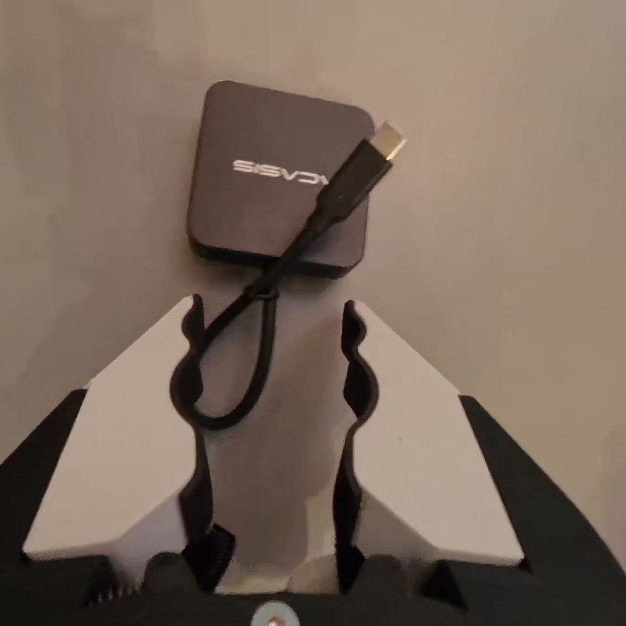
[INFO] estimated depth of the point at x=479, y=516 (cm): 6.8
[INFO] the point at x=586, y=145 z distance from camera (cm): 19.0
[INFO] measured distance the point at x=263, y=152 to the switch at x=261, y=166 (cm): 0.5
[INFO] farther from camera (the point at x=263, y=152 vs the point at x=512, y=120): point at x=512, y=120
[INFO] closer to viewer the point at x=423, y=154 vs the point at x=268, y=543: point at x=268, y=543
